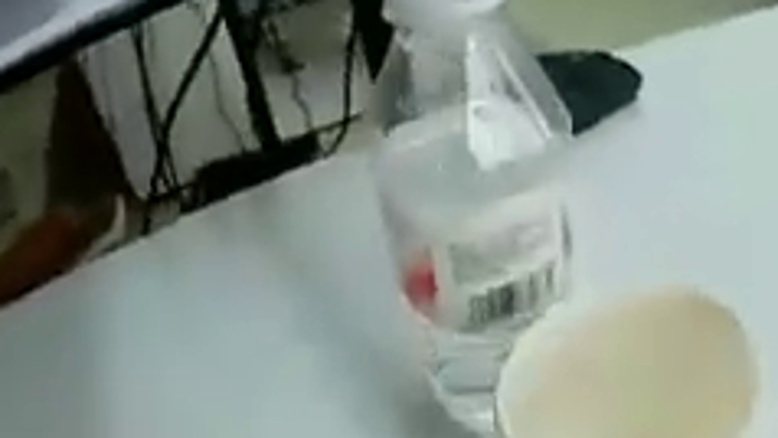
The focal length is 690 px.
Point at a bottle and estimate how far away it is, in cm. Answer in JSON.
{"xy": [475, 122], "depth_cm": 17.1}
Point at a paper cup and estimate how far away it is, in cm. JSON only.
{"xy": [625, 393], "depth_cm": 19.4}
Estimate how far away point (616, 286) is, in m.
0.31
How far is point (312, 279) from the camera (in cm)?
33.6
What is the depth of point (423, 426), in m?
0.27
